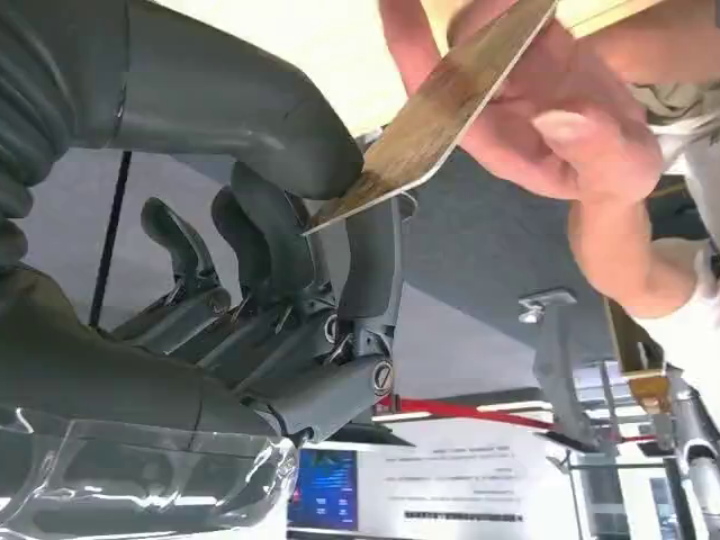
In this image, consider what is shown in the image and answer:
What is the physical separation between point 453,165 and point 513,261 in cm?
101.3

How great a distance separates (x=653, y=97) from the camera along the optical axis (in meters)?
0.693

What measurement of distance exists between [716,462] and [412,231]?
1483 mm

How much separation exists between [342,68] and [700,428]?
65.16 inches

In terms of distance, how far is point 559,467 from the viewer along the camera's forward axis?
16.837ft

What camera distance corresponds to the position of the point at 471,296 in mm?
3224

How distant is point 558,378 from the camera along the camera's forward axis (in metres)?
3.110

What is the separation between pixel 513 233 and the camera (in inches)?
97.60

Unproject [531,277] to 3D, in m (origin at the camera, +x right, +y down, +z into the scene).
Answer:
(1.048, 0.045, 2.975)

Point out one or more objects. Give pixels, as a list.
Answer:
- card [431,113]

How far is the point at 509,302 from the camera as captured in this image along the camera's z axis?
336.6cm

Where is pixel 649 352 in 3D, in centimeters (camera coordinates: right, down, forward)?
(124.2, 35.5, 207.3)

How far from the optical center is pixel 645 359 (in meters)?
2.066

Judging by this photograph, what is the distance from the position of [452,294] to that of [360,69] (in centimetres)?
282.9

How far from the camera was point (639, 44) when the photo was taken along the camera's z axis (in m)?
0.452
